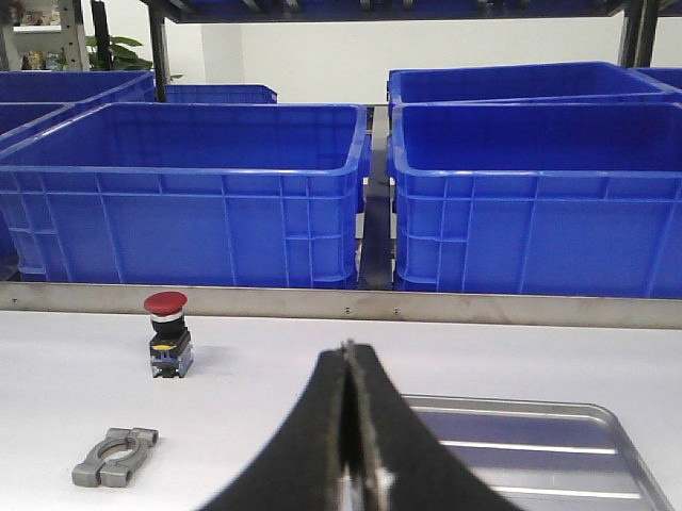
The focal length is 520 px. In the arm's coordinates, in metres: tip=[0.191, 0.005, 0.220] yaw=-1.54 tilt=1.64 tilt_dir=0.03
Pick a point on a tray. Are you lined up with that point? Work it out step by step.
Tray: pixel (555, 451)
Where the gripper would land if it went straight down: below the picture
Gap right in the picture ≈ 0.150 m
Gap up in the picture ≈ 0.235 m
Picture right, in the arm's axes = (cos(yaw), sin(yaw)) = (cos(-1.54), sin(-1.54)) = (0.031, -1.000)
Picture up, in the arm's axes = (-sin(yaw), cos(yaw)) = (1.000, 0.031)
Move = gap right · picture right + gap up · picture up = 0.150 · (0.031, -1.000) + 0.235 · (1.000, 0.031) = (0.240, -0.143) m
New position = tip + move = (0.191, 0.005) + (0.240, -0.143) = (0.431, -0.138) m
Distance to move = √(0.240² + (-0.143)²) = 0.279 m
Lined up (within 0.02 m)? 0.279 ≥ 0.02, so no
